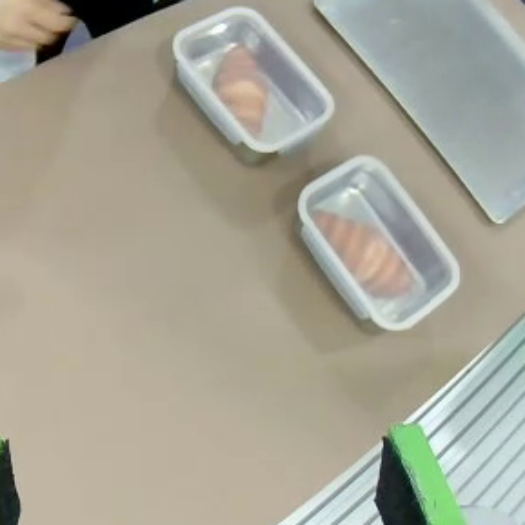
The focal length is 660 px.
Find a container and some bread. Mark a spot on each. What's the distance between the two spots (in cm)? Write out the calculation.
Container: at (300, 106), depth ≈ 80.1 cm
Bread: at (366, 251), depth ≈ 75.5 cm
Offset across the image ≈ 19.5 cm
Depth offset = 80.1 − 75.5 = 4.6 cm
Total distance = √(offset across the image² + depth offset²) = √(19.5² + 4.6²) = 20.0 cm
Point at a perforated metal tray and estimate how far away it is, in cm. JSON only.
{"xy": [422, 28], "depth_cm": 91.2}
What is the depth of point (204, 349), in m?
0.696
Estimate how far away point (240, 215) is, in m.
0.755
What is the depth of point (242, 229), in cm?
74.9
